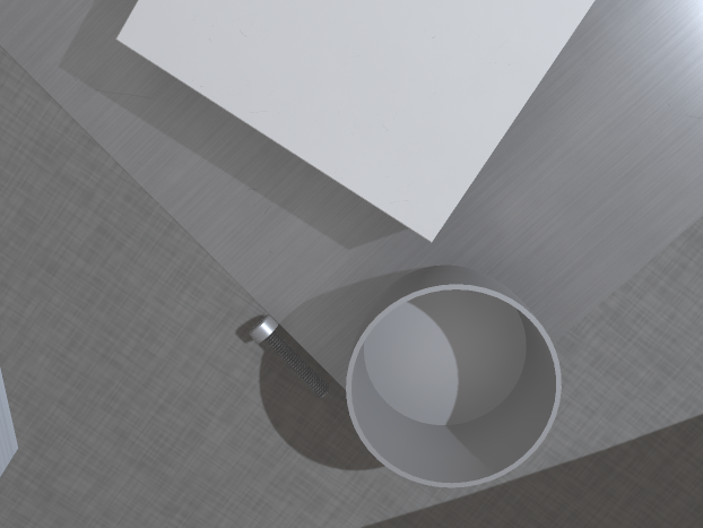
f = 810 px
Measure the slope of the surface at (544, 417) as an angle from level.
Approx. 87 degrees.

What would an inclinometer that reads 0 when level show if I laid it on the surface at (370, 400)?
Approx. 84 degrees.

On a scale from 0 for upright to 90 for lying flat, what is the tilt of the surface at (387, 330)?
Approx. 90 degrees.

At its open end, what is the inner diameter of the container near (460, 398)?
Approx. 0.100 m.

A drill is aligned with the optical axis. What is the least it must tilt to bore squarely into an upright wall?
Approx. 77 degrees.

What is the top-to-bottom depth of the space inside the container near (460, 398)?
Approx. 0.059 m.

